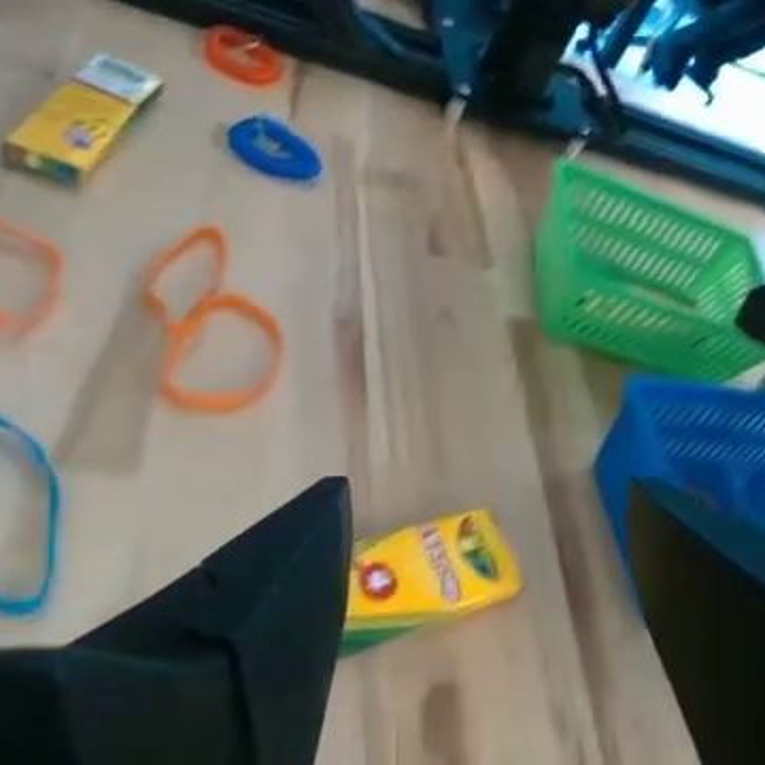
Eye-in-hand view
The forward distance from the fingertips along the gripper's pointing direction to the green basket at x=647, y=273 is 38.4 cm.
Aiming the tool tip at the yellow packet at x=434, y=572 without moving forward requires 1.2 cm to the left and 11.1 cm down.
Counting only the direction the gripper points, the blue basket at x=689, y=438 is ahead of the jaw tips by 23.5 cm.
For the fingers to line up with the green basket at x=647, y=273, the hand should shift 13.7 cm to the right.
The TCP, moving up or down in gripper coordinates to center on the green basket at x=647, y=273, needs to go 4.3 cm down.
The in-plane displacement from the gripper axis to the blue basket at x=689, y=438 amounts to 12.3 cm to the right and 10.1 cm down.
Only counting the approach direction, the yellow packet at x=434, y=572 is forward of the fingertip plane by 13.2 cm.
